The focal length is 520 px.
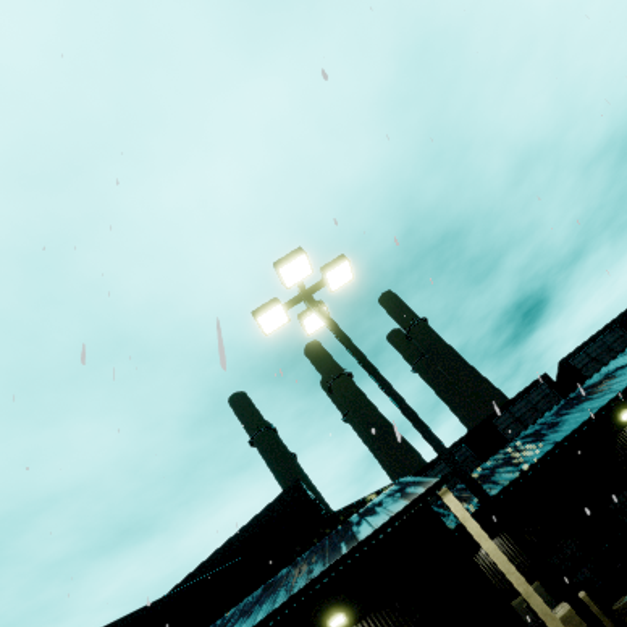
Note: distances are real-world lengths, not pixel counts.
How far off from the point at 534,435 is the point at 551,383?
785 centimetres

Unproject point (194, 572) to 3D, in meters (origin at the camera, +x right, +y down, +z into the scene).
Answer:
(-4.16, 9.35, 18.25)

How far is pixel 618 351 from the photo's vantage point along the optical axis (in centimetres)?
2799

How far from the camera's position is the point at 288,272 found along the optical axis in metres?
10.9

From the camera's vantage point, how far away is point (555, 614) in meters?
10.3

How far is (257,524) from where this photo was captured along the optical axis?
18711mm

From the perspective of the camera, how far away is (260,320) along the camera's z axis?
1140 cm

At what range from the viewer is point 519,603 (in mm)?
19393

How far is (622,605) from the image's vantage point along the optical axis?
1016 centimetres

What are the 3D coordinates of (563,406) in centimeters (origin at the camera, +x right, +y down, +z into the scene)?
(1175, 440, 2254)

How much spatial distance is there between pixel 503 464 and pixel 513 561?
4.51m

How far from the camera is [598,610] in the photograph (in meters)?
9.80

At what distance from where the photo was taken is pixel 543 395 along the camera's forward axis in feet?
90.5

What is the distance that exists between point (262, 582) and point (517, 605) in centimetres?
1090

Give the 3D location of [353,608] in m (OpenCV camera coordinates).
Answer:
(1.30, 9.60, 15.74)
